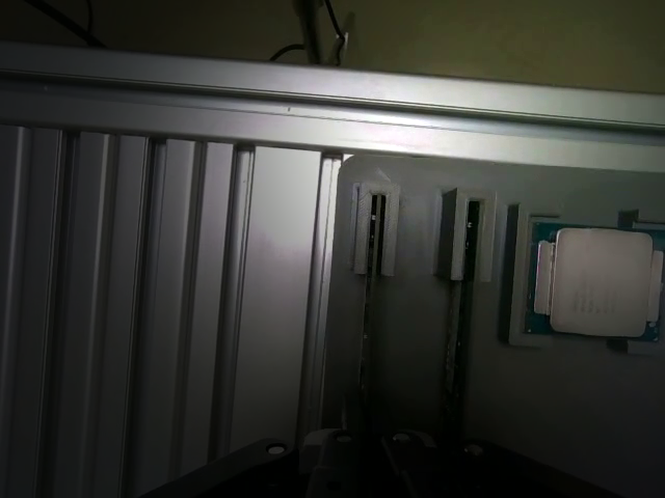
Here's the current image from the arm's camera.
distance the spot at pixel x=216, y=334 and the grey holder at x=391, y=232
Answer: Looks like 9.3 centimeters.
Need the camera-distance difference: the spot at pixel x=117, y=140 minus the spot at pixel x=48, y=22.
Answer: My estimate is -83.3 centimeters.
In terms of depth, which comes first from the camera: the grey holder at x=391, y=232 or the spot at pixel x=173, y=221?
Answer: The grey holder at x=391, y=232 is closest.
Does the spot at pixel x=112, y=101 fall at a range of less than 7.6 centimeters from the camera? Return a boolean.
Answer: false
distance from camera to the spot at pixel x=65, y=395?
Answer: I'd say 18.8 centimeters.
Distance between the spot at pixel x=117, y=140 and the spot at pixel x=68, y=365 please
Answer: approx 10.7 centimeters
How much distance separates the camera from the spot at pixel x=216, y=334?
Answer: About 18.6 centimeters.
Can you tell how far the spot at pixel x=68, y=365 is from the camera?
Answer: The spot at pixel x=68, y=365 sits about 18.8 centimeters away.
